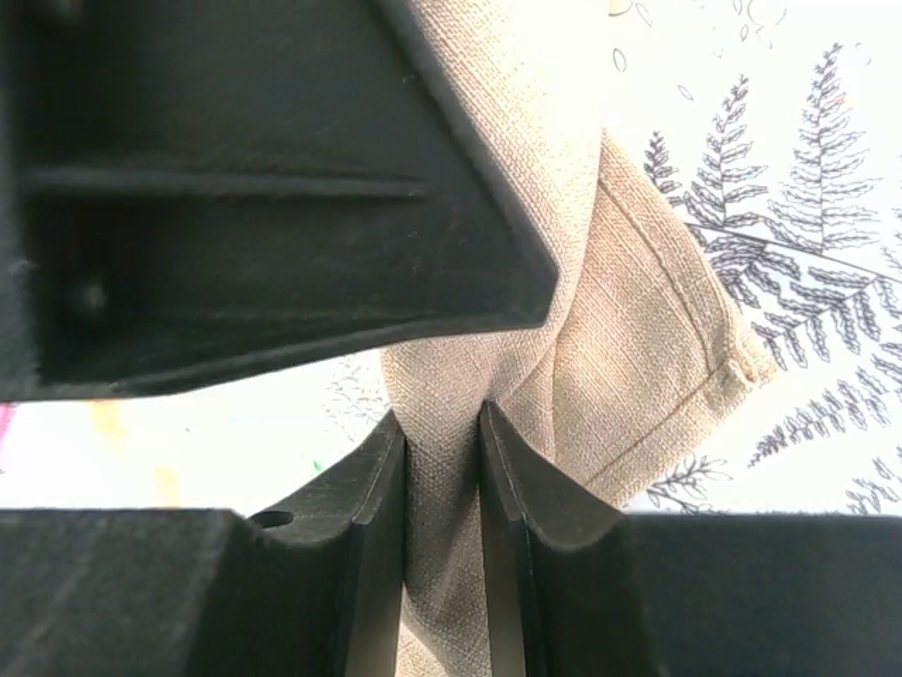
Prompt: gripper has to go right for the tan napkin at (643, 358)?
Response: Yes.

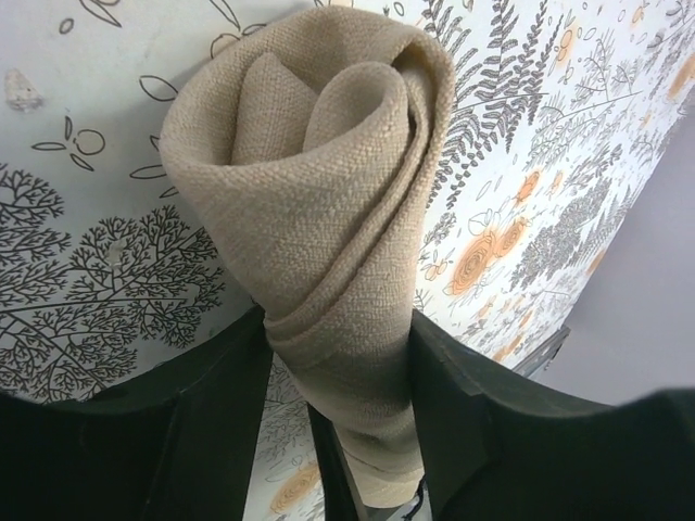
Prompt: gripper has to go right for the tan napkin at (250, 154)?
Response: No.

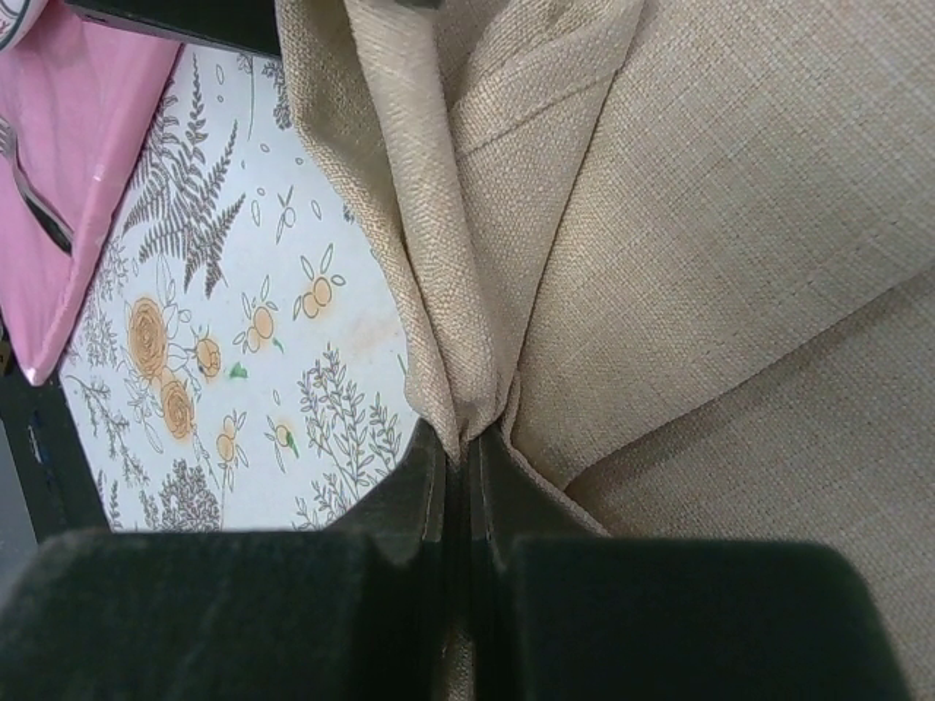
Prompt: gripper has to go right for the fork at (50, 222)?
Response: No.

